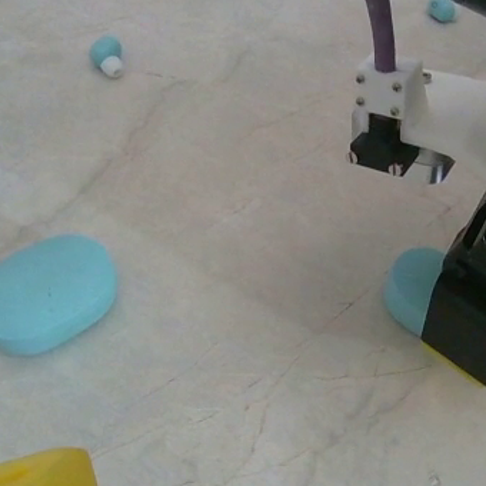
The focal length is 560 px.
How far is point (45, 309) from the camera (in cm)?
23.0
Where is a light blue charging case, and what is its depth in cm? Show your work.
Position in the image: (53, 288)
Edges: (18, 250), (71, 337)
Span in pixels = sqrt((71 - 18)^2 + (337 - 250)^2) = 102 px
Physical span ≈ 4.4 cm
Distance from the camera = focal length * physical span / span in pixels = 560 * 4.4 / 102 = 24.2 cm
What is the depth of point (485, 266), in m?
0.195
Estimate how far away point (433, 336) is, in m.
0.239
